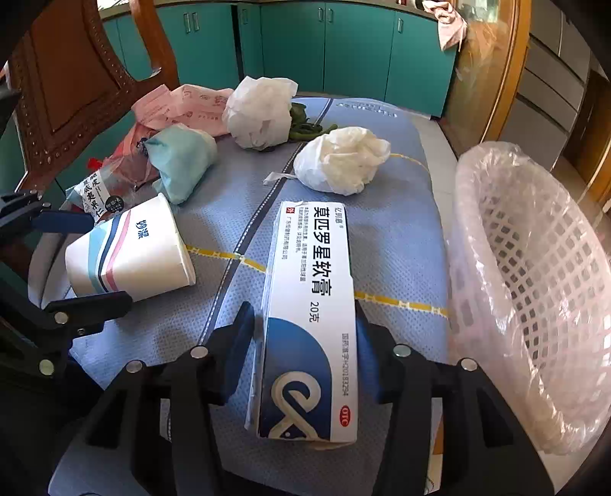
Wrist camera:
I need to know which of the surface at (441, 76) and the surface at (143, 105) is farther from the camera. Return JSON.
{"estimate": "surface at (441, 76)"}
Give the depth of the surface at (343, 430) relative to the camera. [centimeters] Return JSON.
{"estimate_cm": 7.0}
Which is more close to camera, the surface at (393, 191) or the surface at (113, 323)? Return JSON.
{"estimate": "surface at (113, 323)"}
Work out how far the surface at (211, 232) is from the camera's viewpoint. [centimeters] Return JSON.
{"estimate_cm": 16.0}
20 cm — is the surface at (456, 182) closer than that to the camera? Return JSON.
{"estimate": true}
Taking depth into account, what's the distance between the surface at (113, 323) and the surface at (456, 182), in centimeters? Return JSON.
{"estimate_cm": 24.3}
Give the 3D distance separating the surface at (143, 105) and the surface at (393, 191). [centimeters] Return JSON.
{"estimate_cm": 24.9}
